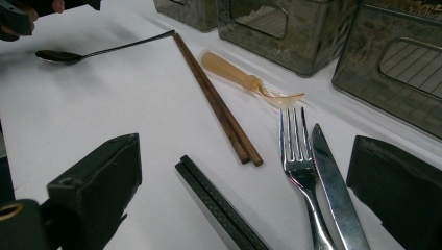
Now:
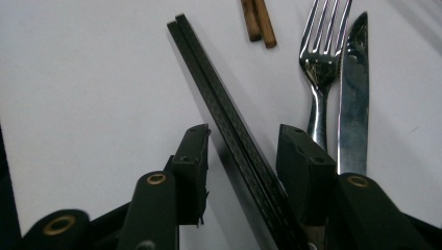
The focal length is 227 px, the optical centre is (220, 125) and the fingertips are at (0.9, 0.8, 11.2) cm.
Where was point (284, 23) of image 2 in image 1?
[263, 144]
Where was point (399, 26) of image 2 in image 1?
[344, 127]
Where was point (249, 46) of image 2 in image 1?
[243, 168]
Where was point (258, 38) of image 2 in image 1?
[247, 160]
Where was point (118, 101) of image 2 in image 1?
[146, 241]
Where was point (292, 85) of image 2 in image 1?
[285, 192]
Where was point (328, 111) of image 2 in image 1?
[321, 207]
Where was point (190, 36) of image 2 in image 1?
[194, 171]
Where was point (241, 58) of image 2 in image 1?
[239, 179]
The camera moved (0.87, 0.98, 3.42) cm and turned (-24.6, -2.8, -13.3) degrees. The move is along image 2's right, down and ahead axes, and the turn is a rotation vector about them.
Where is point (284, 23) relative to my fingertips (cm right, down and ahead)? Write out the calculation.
Same point in image 1: (263, 144)
Lens distortion: small
With the camera's turn undone = (263, 144) rotated by (24.6, 2.8, 13.3) degrees = (283, 56)
Disparity in y = 56 − 23 = 33 px
Pixels from centre = 56 − 125 = -69 px
Depth = (focal length × move down − pixels from centre × move ahead) / disparity = (227 × 0.98 − (-69) × 3.42) / 33 = (222.46 − (-235.98)) / 33 = 458.44 / 33 = 13.9 cm
Right of the camera = (x − centre x) × depth / focal length = (284 − 220) × 13.9 / 227 = 3.9 cm
Down from the camera = (y − centre y) × depth / focal length = (23 − 125) × 13.9 / 227 = -6.2 cm
From the fingertips = (right, down, depth) − fingertips = (3.9, -6.2, 13.9) − (0.9, 0.8, 11.2) = (3.0, -7.0, 2.7) cm
Between the fingers? no
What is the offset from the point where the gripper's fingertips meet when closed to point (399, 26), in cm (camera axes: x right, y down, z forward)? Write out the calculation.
Same point in image 1: (344, 127)
Lens distortion: small, but there's too little parallax to triangulate reliably
Depth ≈ 13.6 cm
Right of the camera ≈ 10.9 cm
Down from the camera ≈ -6.0 cm
From the fingertips = (right, down, depth) − fingertips = (10.9, -6.0, 13.6) − (0.9, 0.8, 11.2) = (10.0, -6.8, 2.4) cm
Between the fingers? no
